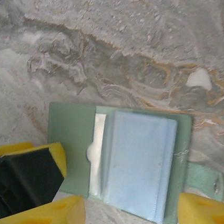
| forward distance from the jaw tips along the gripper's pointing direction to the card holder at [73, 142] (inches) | 5.6 |
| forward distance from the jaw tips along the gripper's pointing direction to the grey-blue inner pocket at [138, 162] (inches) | 3.9 |
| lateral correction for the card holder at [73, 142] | left |
